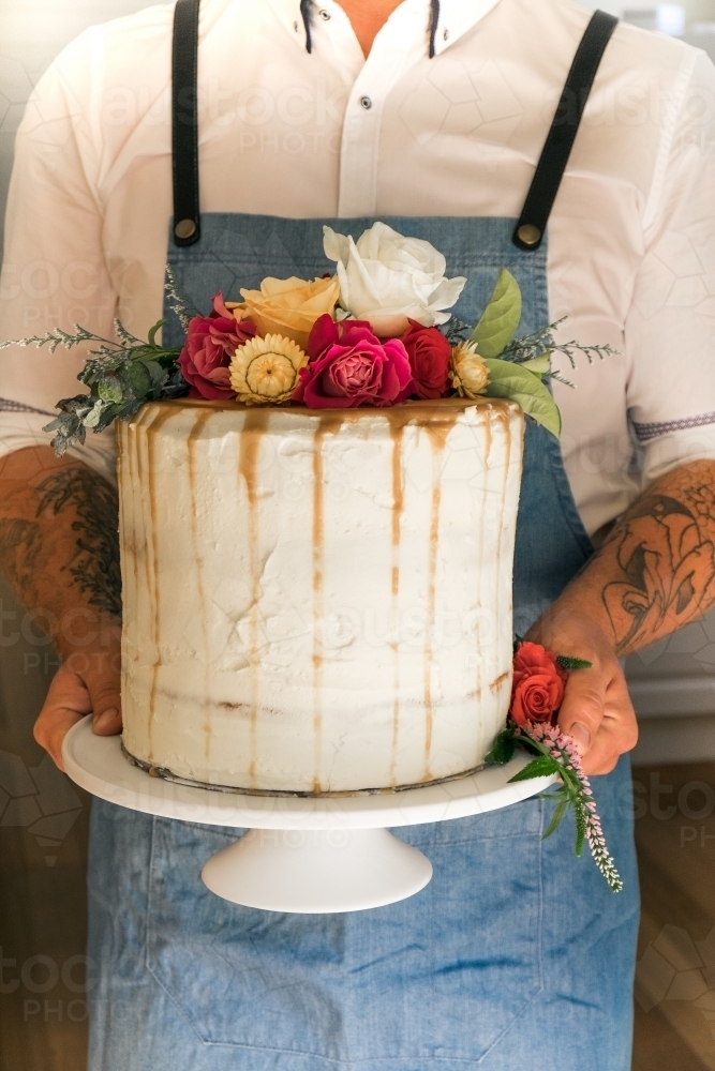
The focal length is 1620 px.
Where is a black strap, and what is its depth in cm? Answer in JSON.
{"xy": [562, 133], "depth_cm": 119.9}
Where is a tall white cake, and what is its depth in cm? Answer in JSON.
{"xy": [317, 591], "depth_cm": 91.3}
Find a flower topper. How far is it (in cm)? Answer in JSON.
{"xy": [552, 748], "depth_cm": 96.9}
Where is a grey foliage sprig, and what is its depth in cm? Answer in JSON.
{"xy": [552, 346], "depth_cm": 98.7}
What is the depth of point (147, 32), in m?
1.261
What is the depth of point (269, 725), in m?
0.928
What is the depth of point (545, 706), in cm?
100.5
